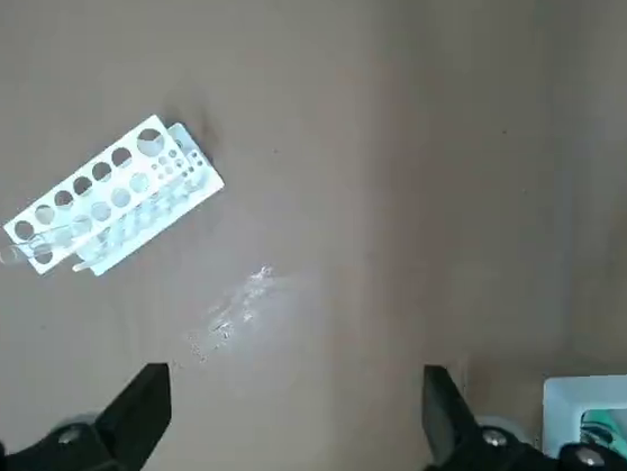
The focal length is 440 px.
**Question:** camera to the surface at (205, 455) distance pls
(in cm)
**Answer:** 64.8cm

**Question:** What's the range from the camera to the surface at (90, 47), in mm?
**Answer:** 555mm

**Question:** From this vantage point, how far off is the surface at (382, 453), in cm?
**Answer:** 64.1cm

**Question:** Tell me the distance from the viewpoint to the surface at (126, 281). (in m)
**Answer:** 0.606m

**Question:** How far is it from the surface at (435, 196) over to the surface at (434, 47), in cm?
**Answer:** 18.9cm

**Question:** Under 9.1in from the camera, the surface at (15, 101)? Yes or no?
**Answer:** no

